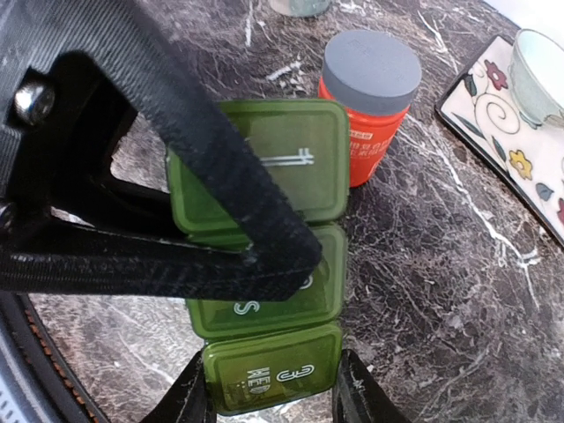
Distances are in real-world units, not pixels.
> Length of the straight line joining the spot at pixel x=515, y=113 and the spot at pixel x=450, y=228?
0.166 m
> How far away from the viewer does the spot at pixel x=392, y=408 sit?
0.058 m
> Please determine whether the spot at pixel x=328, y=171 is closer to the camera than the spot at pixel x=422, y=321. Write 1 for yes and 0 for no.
1
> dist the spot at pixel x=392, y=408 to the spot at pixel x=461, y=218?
0.204 m
